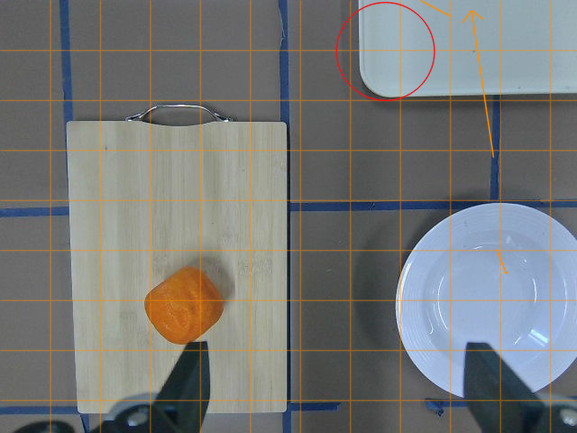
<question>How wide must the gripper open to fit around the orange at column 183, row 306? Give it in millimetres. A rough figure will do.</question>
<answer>73 mm.</answer>
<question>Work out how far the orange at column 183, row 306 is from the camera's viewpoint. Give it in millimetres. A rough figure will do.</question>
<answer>424 mm.</answer>
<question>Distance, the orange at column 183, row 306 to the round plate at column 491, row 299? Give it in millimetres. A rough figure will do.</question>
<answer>349 mm.</answer>
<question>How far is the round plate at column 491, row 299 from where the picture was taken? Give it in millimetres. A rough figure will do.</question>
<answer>486 mm.</answer>
